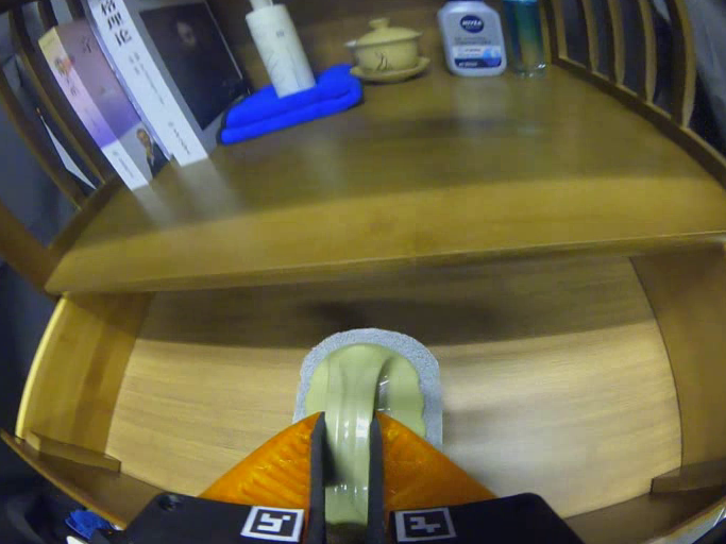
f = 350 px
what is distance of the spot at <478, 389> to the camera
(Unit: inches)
8.0 in
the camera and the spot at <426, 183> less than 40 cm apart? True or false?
True
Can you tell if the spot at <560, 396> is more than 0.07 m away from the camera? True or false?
True
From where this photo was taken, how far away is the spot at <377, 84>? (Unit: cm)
31.7 cm
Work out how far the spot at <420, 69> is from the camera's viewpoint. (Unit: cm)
29.7 cm
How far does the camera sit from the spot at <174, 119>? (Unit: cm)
24.8 cm
